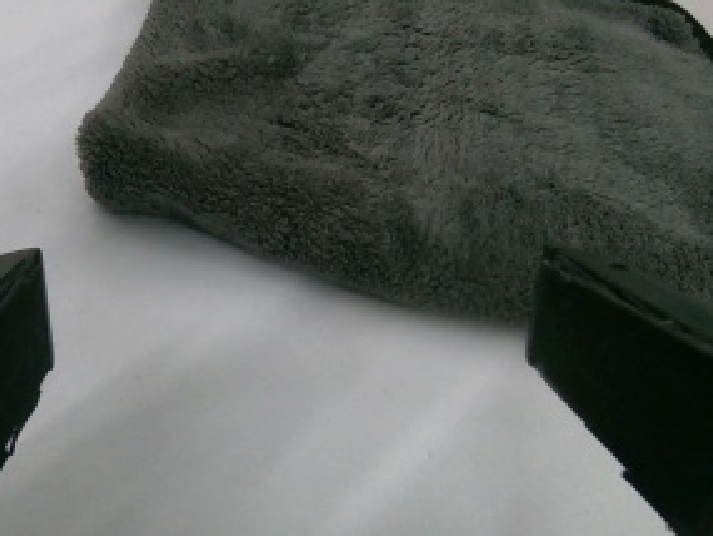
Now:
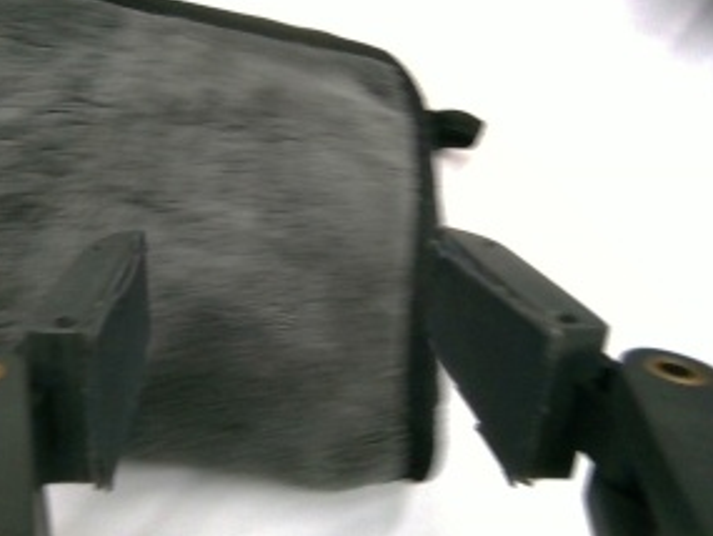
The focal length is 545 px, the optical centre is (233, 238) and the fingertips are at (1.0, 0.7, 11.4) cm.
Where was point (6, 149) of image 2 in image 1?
[362, 60]
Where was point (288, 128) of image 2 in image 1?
[602, 62]
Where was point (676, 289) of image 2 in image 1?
out of view
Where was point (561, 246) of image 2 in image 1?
out of view
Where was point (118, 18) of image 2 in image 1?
out of view
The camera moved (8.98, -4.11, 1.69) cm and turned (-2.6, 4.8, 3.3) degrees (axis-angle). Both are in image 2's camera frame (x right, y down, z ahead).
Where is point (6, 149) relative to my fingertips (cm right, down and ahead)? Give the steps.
Match in image 1: (362, 60)
Lens distortion: small
Corrected for the turn = (362, 60) rotated by (2.6, -4.8, -3.3) degrees = (305, 29)
Disparity in x = 305 - 6 = 299 px
Pixels from centre = 305 - 233 = 72 px
Depth = (focal length * move right - pixels from centre * move ahead) / disparity = (545 * 8.98 - 72 * 1.69) / 299 = (4894.1 - 121.68) / 299 = 4772.42 / 299 = 16.0 cm
Right of the camera = (x - centre x) * depth / focal length = (6 - 233) * 16.0 / 545 = -6.7 cm
Down from the camera = (y - centre y) * depth / focal length = (149 - 238) * 16.0 / 545 = -2.6 cm
Offset = (right, down, depth) - fingertips = (-6.7, -2.6, 16.0) - (1.0, 0.7, 11.4) = (-7.7, -3.3, 4.6) cm
Between the fingers? no
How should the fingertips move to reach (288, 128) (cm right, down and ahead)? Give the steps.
Match in image 1: (602, 62)
Lens distortion: small
Corrected for the turn = (602, 62) rotated by (2.6, -4.8, -3.3) degrees = (533, 25)
Disparity in x = 533 - 288 = 245 px
Pixels from centre = 533 - 233 = 300 px
Depth = (focal length * move right - pixels from centre * move ahead) / disparity = (545 * 8.98 - 300 * 1.69) / 245 = (4894.1 - 507) / 245 = 4387.1 / 245 = 17.9 cm
Right of the camera = (x - centre x) * depth / focal length = (288 - 233) * 17.9 / 545 = 1.8 cm
Down from the camera = (y - centre y) * depth / focal length = (128 - 238) * 17.9 / 545 = -3.6 cm
Offset = (right, down, depth) - fingertips = (1.8, -3.6, 17.9) - (1.0, 0.7, 11.4) = (0.8, -4.3, 6.5) cm
Between the fingers? no
